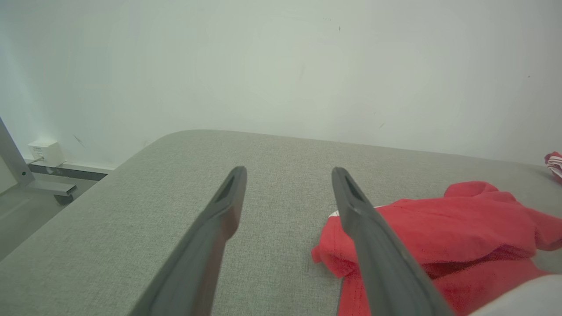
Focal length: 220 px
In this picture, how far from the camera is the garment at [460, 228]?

The depth is 6.7 inches.

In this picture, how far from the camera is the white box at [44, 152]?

The depth is 28.9 inches.

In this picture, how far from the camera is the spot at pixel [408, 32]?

The depth is 21.2 inches.

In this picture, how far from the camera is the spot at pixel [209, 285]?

The depth is 2.6 inches.

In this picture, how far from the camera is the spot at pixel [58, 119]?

The depth is 27.9 inches.

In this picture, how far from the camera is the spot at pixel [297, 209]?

The depth is 10.9 inches.

